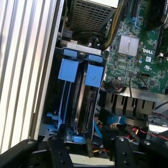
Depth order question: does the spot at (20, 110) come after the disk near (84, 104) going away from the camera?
yes
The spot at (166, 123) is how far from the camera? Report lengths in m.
0.296 m
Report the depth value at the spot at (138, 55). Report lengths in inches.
13.3 in
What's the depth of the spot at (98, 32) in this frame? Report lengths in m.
0.234 m
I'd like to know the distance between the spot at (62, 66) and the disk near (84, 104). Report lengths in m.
0.059 m
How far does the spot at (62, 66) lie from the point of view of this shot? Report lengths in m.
0.169 m
